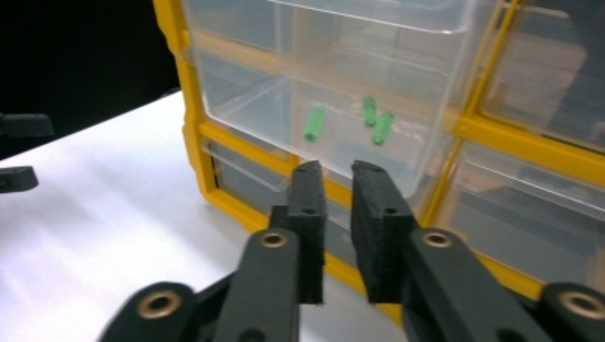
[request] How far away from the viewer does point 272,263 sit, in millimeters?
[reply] 65 millimeters
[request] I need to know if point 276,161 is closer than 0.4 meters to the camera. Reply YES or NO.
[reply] YES
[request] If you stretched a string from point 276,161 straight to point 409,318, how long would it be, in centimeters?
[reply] 23 centimeters
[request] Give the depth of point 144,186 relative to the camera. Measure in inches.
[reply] 17 inches
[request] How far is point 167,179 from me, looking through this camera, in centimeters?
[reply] 45 centimeters
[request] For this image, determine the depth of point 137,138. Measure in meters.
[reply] 0.52 meters
